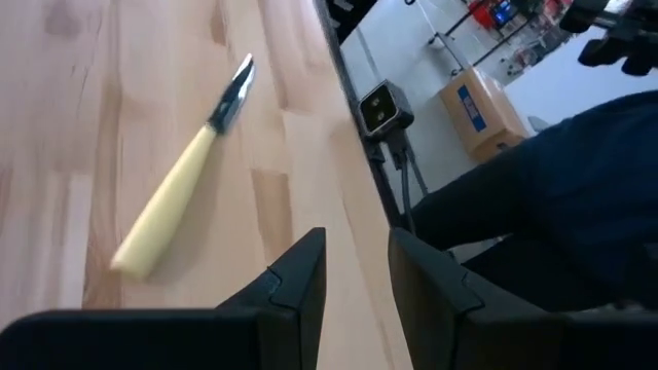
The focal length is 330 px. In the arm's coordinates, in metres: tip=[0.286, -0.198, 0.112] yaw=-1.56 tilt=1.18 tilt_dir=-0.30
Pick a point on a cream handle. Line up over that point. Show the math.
Cream handle: pixel (151, 232)
Where the gripper would land: (227, 336)
Error right in the image ≈ -0.056 m
Error up in the image ≈ 0.037 m
Image right, in the arm's axes = (cos(yaw), sin(yaw)) = (cos(-1.56), sin(-1.56)) = (0.011, -1.000)
Image up, in the arm's axes = (-sin(yaw), cos(yaw)) = (1.000, 0.011)
Move = error right × image right + error up × image up = -0.056 × (0.011, -1.000) + 0.037 × (1.000, 0.011) = (0.036, 0.056) m
Goal = tip + move = (0.286, -0.198) + (0.036, 0.056) = (0.322, -0.142) m
Length of the move = √(0.036² + 0.056²) = 0.067 m
Lined up before the move (within 0.02 m)? 0.067 ≥ 0.02, so no
